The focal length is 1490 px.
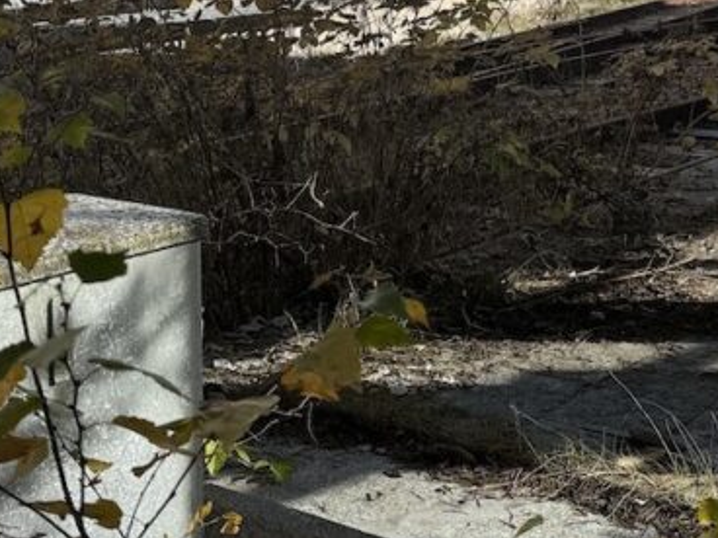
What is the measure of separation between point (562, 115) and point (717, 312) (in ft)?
3.65

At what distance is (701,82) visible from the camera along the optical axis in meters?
5.68

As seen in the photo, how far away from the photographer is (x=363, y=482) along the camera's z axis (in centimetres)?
313

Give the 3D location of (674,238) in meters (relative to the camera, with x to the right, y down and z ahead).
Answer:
(1.14, -0.11, 5.37)

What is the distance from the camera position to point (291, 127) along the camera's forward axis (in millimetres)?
4430

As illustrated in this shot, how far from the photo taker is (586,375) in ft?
12.8

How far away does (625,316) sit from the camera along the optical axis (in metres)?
4.46

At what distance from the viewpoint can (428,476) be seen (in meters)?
3.18

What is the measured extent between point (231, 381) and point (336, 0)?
4.86 feet

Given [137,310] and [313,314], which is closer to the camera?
[137,310]

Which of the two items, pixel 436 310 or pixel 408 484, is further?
pixel 436 310

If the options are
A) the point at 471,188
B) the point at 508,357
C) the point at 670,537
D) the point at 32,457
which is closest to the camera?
the point at 32,457

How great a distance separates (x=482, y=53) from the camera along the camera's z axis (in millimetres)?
5771

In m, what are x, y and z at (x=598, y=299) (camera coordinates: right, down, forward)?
(0.74, 0.09, 4.65)

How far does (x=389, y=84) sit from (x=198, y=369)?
248 centimetres

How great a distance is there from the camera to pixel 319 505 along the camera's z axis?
2.99 metres

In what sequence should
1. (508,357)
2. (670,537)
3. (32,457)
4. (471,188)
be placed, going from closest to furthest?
(32,457)
(670,537)
(508,357)
(471,188)

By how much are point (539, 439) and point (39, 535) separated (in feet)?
5.42

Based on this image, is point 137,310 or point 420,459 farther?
point 420,459

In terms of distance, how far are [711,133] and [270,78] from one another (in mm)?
4133

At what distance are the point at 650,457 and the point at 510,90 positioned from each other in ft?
8.45

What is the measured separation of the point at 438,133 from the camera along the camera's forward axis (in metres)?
4.52

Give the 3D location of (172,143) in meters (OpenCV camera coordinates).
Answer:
(-0.53, -0.36, 4.23)
